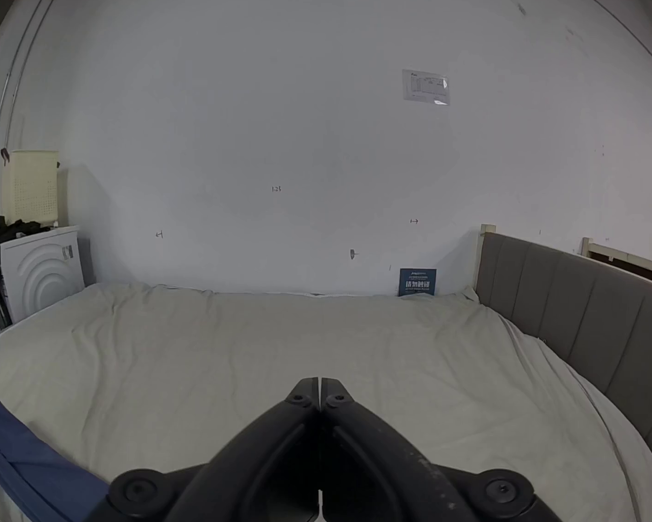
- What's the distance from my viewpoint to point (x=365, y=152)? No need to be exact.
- About 106 centimeters
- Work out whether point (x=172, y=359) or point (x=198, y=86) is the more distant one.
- Point (x=198, y=86)
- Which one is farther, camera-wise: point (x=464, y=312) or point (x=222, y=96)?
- Point (x=222, y=96)
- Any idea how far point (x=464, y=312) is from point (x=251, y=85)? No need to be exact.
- About 133 centimeters
